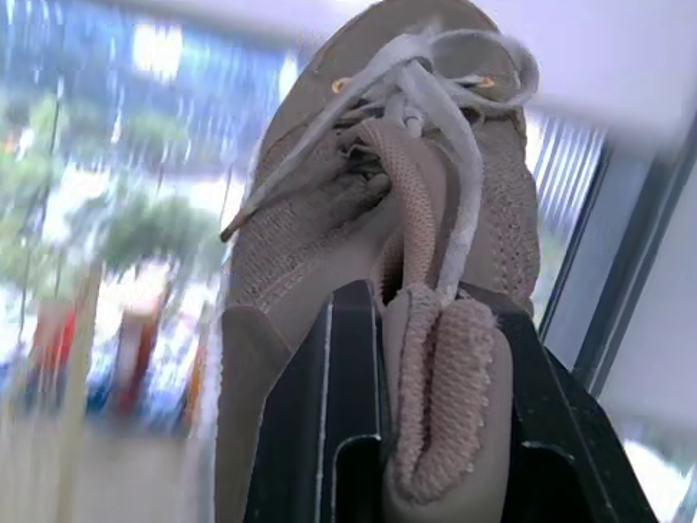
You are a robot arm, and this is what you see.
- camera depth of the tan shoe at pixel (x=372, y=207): 122mm.
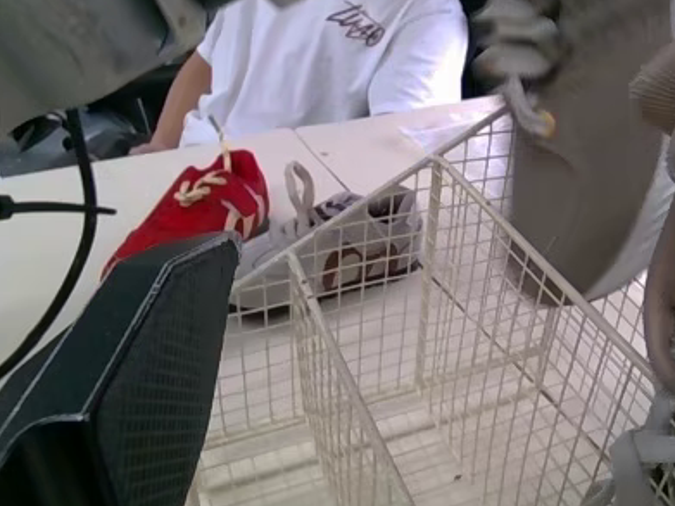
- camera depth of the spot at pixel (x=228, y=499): 377mm.
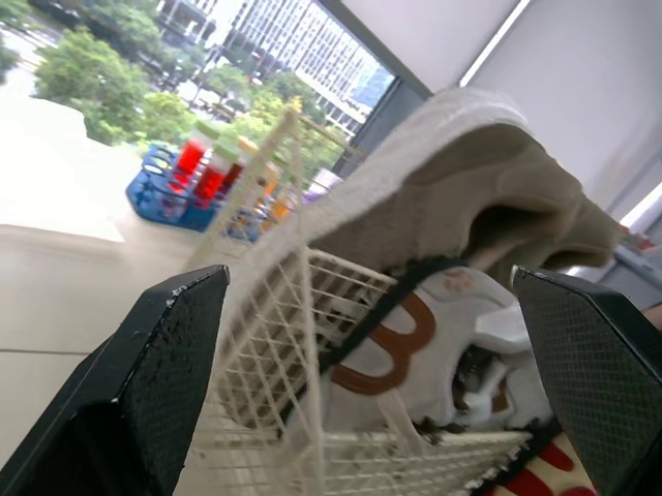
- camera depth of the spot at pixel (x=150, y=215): 511mm.
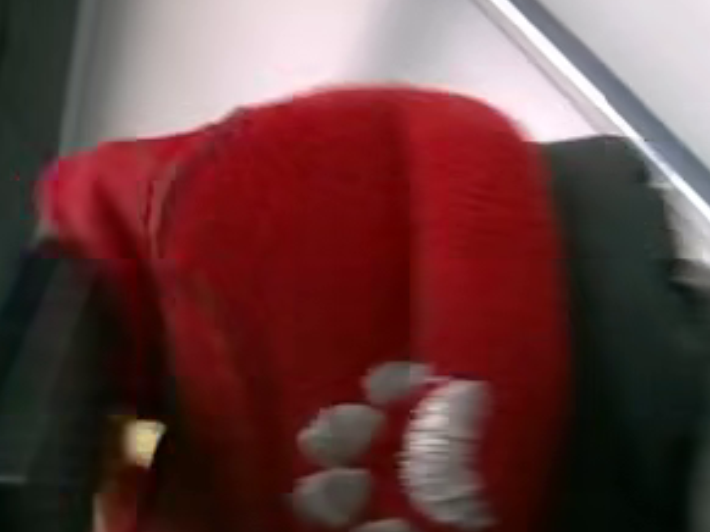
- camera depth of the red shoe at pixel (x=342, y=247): 82mm.
